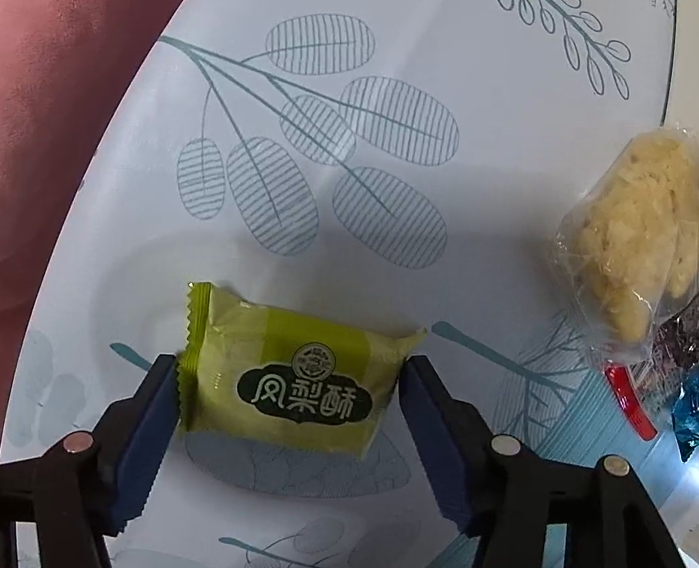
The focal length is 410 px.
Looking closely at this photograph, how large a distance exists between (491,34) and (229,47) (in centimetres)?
8.8

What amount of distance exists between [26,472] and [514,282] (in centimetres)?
15.3

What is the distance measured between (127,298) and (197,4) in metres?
0.10

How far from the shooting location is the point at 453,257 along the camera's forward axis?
131 mm

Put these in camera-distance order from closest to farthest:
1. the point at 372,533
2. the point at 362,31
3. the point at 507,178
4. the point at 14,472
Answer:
1. the point at 14,472
2. the point at 362,31
3. the point at 507,178
4. the point at 372,533

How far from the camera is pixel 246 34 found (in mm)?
102

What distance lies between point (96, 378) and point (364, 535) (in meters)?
0.13

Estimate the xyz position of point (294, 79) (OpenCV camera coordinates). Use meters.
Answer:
(-0.015, -0.060, 0.108)

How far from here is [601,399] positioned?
0.546 feet

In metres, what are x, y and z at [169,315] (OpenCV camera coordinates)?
(-0.055, 0.010, 0.116)

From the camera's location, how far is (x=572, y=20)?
0.12 m

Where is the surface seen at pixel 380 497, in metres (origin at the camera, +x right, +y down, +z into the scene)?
(0.015, 0.087, 0.150)

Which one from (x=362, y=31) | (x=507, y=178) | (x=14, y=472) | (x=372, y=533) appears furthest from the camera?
(x=372, y=533)

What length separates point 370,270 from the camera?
0.13 meters

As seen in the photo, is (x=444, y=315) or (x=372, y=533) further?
(x=372, y=533)

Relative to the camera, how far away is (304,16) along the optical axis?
0.340ft

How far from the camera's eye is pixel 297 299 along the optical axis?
0.12 m

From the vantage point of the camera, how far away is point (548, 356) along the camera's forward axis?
15.0 centimetres

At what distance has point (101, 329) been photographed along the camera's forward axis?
0.370 ft

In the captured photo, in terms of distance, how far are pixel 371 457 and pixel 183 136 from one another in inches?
5.02

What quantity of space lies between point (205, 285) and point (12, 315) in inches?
14.28

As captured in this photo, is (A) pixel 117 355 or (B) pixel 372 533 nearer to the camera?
(A) pixel 117 355
